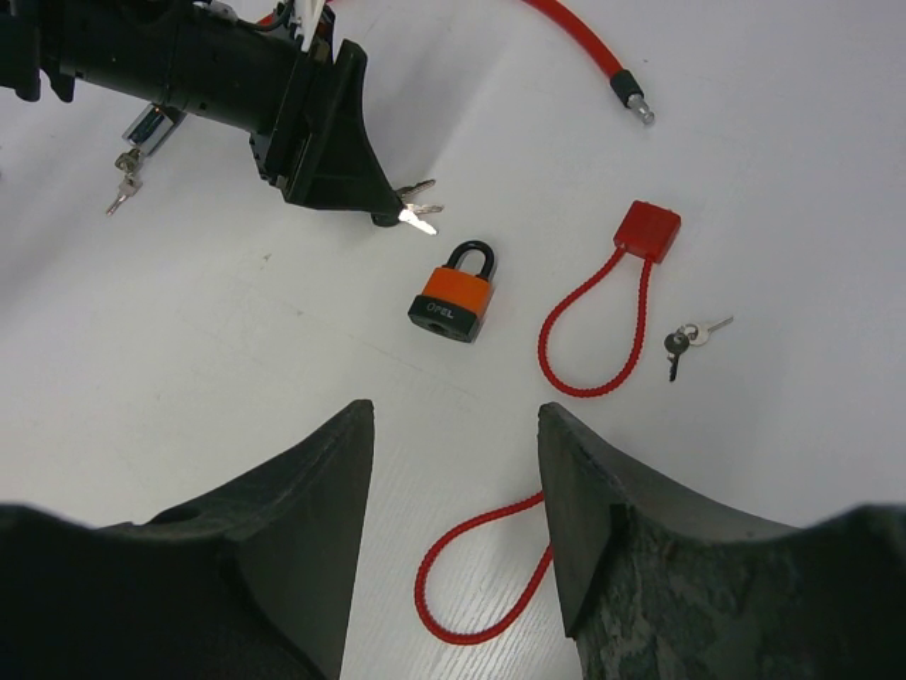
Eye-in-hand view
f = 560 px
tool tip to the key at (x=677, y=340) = 0.243 m
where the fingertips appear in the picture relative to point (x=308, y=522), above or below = above
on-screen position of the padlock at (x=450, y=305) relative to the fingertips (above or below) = above
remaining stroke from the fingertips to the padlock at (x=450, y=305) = 0.173 m
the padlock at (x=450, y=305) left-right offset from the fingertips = left: 0.005 m
